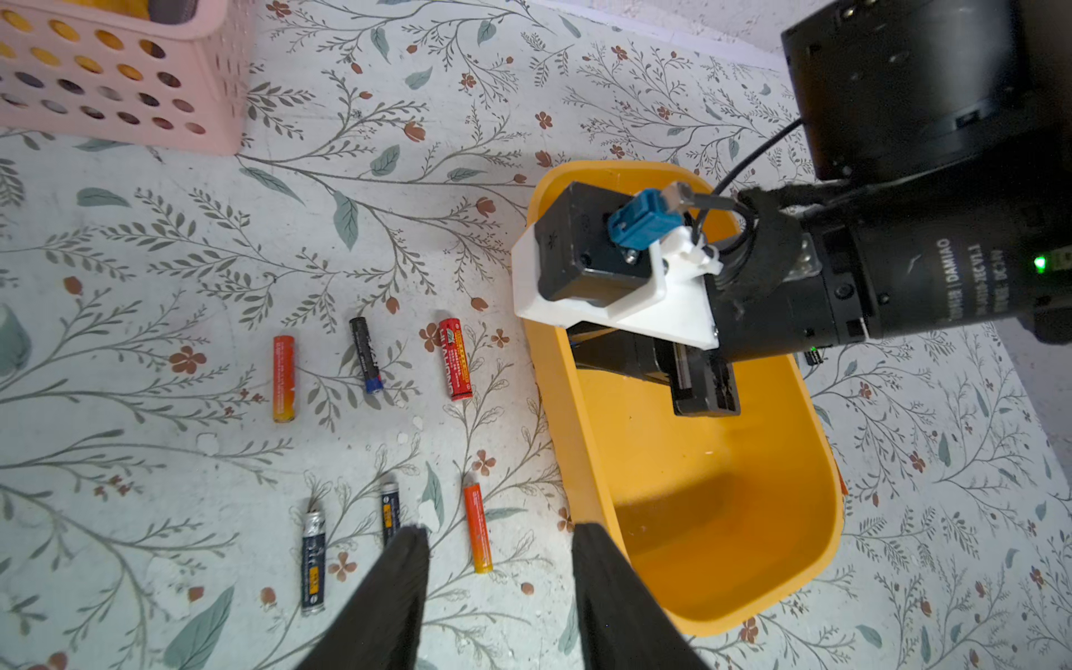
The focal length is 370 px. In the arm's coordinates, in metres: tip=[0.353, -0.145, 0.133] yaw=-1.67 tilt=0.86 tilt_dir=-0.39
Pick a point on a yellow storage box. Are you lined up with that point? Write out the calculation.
Yellow storage box: at (696, 492)
Spot straight below the gripper: (438, 505)
Error right in the picture ≈ 0.181 m
Error up in the picture ≈ 0.003 m
Picture right, in the arm's axes = (cos(yaw), sin(yaw)) = (cos(-1.67), sin(-1.67)) = (-0.099, -0.995)
Picture up, in the arm's axes = (-sin(yaw), cos(yaw)) = (0.995, -0.099)
Move = error right × picture right + error up × picture up = 0.181 × (-0.099, -0.995) + 0.003 × (0.995, -0.099) = (-0.015, -0.180) m
Target = tip + move = (0.353, -0.145) + (-0.015, -0.180) = (0.338, -0.325) m
Distance to move = √((-0.015)² + (-0.180)²) = 0.181 m
Lined up (within 0.02 m)? 0.181 ≥ 0.02, so no
